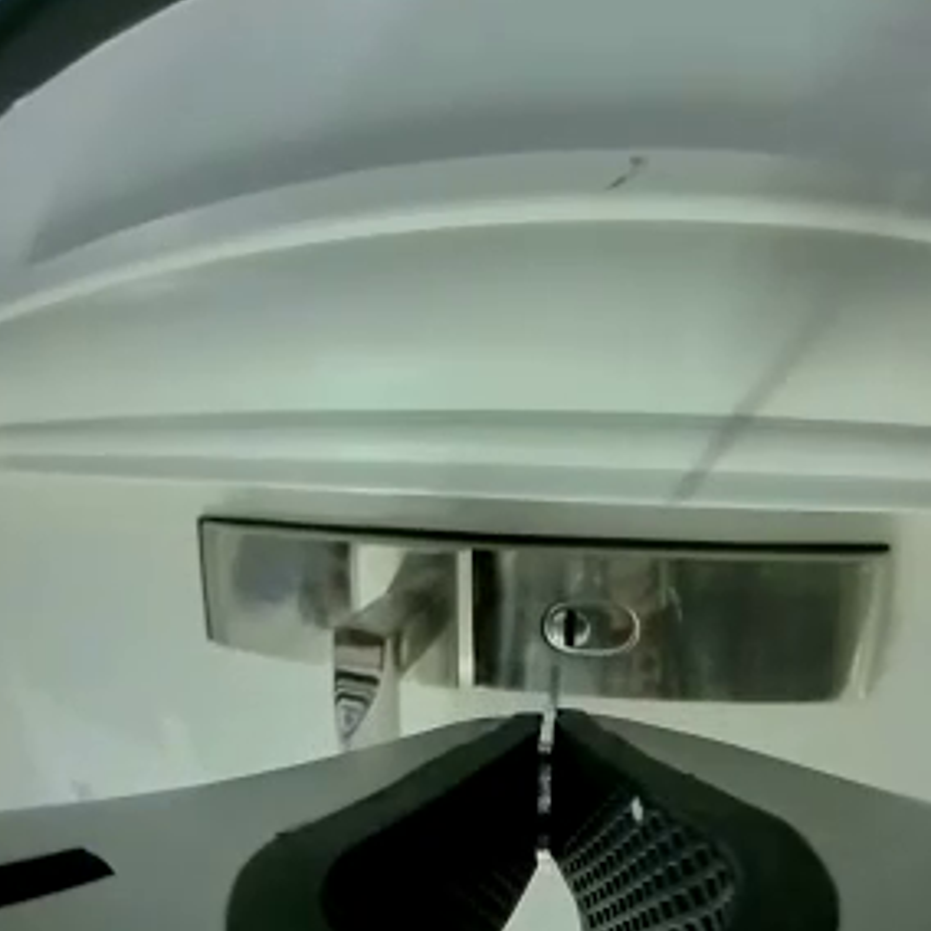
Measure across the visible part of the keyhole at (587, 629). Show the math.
Actual size ≈ 3.9 cm
Edges: (542, 629), (637, 629)
Size in pixels = 637 - 542 = 95 px
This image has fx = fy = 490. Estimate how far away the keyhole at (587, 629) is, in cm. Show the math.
Depth = focal length * actual size / size in pixels = 490 * 3.9 / 95 = 20.1 cm
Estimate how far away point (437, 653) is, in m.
0.211
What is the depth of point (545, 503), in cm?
19.7
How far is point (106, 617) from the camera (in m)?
0.262
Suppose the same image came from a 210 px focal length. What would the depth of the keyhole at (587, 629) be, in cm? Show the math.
Depth = focal length * actual size / size in pixels = 210 * 3.9 / 95 = 8.6 cm
